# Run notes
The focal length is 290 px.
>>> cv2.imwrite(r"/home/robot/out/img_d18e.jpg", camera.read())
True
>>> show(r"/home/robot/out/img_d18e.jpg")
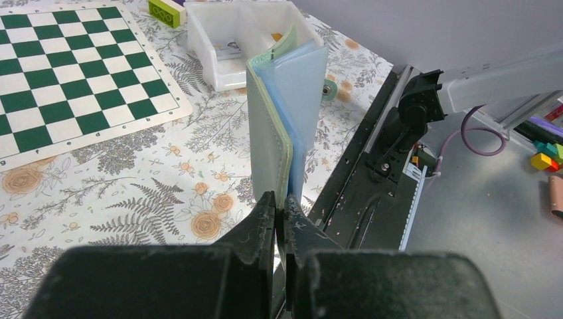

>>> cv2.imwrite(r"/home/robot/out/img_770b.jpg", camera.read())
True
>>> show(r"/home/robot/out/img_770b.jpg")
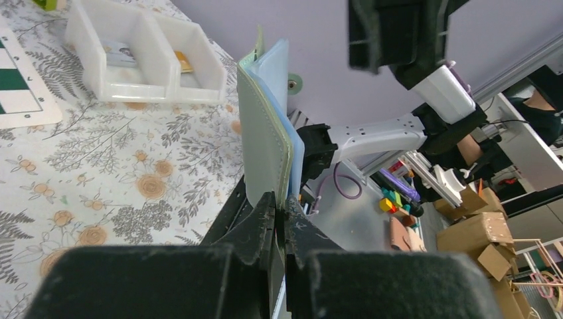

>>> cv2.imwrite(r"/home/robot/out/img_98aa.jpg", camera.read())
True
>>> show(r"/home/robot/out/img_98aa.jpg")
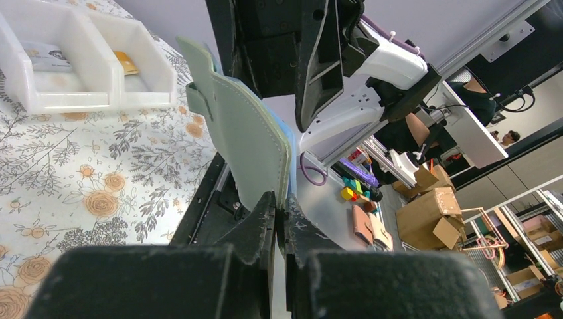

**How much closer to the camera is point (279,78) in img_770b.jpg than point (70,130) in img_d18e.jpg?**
23.5 centimetres.

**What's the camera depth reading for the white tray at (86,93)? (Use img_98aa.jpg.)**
Roughly 42.3 centimetres.

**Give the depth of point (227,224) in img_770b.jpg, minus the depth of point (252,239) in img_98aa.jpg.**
39.3 centimetres.

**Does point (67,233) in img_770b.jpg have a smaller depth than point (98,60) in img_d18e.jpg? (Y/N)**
Y.

